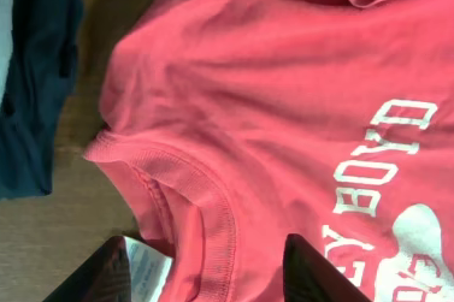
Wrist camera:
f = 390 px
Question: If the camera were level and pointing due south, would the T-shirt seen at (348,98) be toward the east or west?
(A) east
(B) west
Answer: (B)

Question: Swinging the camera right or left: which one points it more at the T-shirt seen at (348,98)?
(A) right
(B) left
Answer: (A)

